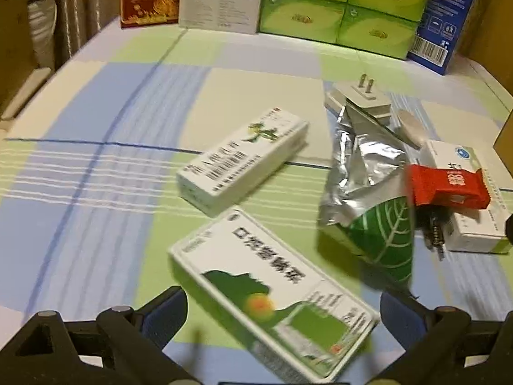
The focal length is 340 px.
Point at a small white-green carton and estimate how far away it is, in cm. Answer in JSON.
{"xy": [292, 316], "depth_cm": 17.1}
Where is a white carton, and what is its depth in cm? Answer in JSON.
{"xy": [226, 172], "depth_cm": 24.7}
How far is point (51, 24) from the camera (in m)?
1.004
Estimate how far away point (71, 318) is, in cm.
17.3
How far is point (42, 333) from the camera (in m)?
0.075
